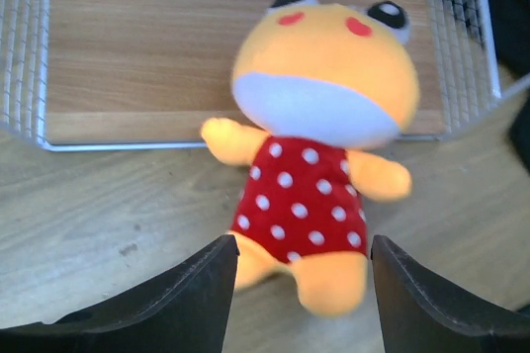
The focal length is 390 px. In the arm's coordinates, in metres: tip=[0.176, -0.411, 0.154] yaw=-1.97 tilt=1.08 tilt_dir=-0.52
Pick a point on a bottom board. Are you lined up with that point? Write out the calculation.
Bottom board: at (149, 44)
Where the gripper would land if it went straight down: (277, 255)
Gap right in the picture ≈ -0.091 m
Gap up in the picture ≈ 0.152 m
Picture right, in the arm's axes = (cos(yaw), sin(yaw)) = (cos(-1.97), sin(-1.97)) = (-0.389, -0.921)
Picture up, in the arm's axes = (-sin(yaw), cos(yaw)) = (0.921, -0.389)
Move = gap right * picture right + gap up * picture up = -0.091 * (-0.389, -0.921) + 0.152 * (0.921, -0.389) = (0.175, 0.025) m
Target = tip + move = (0.176, -0.411) + (0.175, 0.025) = (0.351, -0.386) m
Distance to move = sqrt(0.175^2 + 0.025^2) = 0.177 m
Lined up (within 0.02 m)? 0.177 >= 0.02, so no
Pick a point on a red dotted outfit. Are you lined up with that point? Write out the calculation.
Red dotted outfit: at (311, 144)
Where the gripper would land if it went straight down: (277, 255)
Gap right in the picture ≈ 0.017 m
Gap up in the picture ≈ 0.063 m
Picture right, in the arm's axes = (cos(yaw), sin(yaw)) = (cos(-1.97), sin(-1.97)) = (-0.389, -0.921)
Picture up, in the arm's axes = (-sin(yaw), cos(yaw)) = (0.921, -0.389)
Move = gap right * picture right + gap up * picture up = 0.017 * (-0.389, -0.921) + 0.063 * (0.921, -0.389) = (0.051, -0.040) m
Target = tip + move = (0.176, -0.411) + (0.051, -0.040) = (0.227, -0.451) m
Distance to move = sqrt(0.051^2 + (-0.040)^2) = 0.065 m
Lined up (within 0.02 m)? 0.065 >= 0.02, so no
